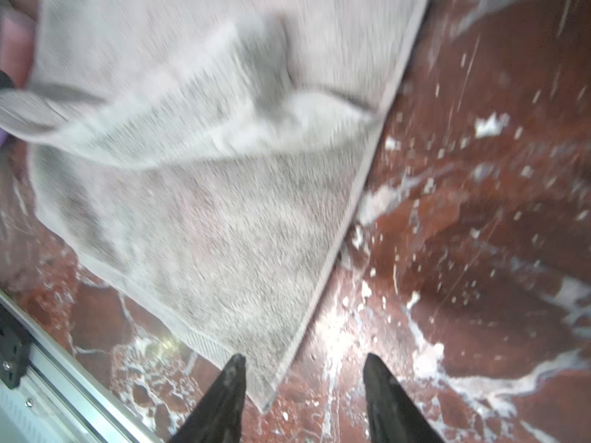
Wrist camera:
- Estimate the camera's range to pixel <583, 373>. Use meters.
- 0.121 meters
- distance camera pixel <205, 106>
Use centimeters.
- 15.0 centimeters
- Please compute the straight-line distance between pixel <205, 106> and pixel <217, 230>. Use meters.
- 0.090 meters
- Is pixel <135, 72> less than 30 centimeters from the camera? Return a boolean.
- true
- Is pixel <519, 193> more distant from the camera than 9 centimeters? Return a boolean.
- true
